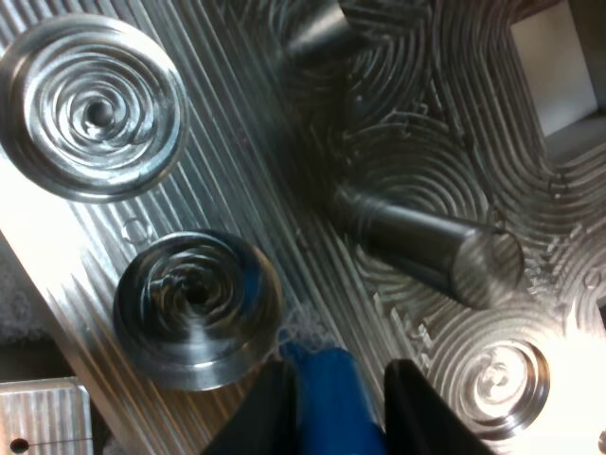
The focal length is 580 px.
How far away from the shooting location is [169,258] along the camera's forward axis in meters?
0.139

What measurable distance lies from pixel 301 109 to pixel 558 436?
0.417 feet

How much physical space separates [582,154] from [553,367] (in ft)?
0.208

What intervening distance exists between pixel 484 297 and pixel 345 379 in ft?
0.104

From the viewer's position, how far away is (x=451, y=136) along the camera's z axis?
152 mm

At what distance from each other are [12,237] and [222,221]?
1.81 inches

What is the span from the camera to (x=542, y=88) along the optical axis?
0.180m

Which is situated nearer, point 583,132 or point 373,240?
point 373,240

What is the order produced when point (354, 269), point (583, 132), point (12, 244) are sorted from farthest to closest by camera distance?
point (583, 132) > point (354, 269) > point (12, 244)

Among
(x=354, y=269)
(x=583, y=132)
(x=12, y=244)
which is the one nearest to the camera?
(x=12, y=244)

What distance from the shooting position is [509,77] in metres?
0.154

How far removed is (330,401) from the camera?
0.106 meters

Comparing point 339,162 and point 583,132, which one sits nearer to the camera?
point 339,162

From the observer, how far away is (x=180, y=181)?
0.136 metres

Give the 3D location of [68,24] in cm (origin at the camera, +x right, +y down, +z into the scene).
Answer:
(-5.2, -4.5, 12.4)

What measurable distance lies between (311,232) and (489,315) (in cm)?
5.9

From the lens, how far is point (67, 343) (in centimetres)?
13.7

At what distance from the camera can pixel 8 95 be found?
0.408 ft

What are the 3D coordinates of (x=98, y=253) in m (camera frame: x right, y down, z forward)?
(-0.049, 0.004, 0.133)

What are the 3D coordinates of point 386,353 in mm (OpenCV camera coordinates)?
(21, 32, 158)

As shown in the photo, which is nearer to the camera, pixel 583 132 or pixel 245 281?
pixel 245 281

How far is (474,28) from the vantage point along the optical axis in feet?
0.487

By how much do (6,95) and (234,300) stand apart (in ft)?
0.225
